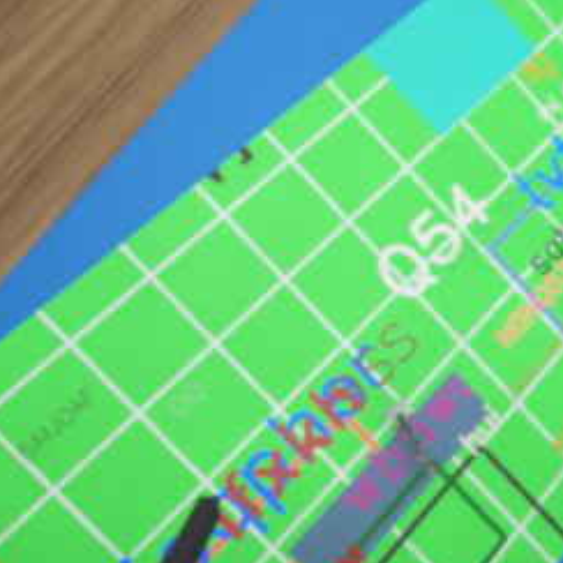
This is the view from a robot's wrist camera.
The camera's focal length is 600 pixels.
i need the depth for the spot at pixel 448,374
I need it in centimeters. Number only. 31
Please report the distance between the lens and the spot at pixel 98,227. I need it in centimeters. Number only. 31
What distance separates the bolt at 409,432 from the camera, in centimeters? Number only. 30
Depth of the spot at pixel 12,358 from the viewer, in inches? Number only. 12
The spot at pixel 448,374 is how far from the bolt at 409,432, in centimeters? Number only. 4
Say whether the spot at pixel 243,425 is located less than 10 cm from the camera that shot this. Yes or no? no
